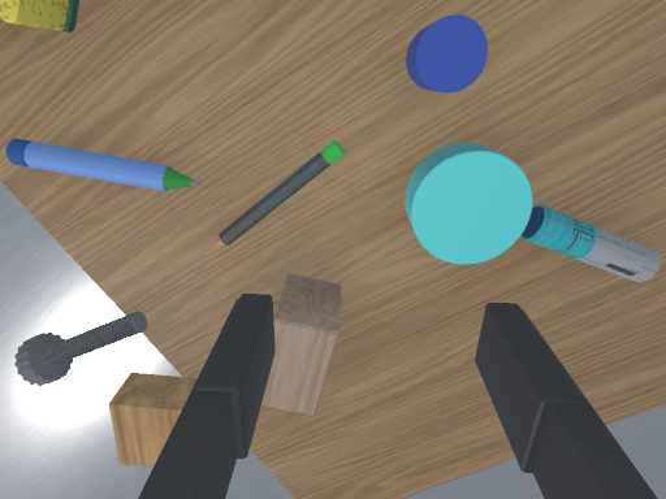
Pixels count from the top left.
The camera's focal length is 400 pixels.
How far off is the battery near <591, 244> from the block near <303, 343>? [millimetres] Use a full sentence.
The Euclidean distance from the block near <303, 343> to the battery near <591, 244> measures 144 mm.
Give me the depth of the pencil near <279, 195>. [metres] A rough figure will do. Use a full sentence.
From the viewpoint of this photo, the pencil near <279, 195> is 0.20 m away.
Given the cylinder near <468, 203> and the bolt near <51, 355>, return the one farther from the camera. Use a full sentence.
Comparing the bolt near <51, 355> and the cylinder near <468, 203>, the more distant object is the bolt.
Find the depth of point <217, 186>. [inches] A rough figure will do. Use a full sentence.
Point <217, 186> has a depth from the camera of 8 in.
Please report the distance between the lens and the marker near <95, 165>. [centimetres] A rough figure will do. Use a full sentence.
The camera is separated from the marker near <95, 165> by 19 cm.
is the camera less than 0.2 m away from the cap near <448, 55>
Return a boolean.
true
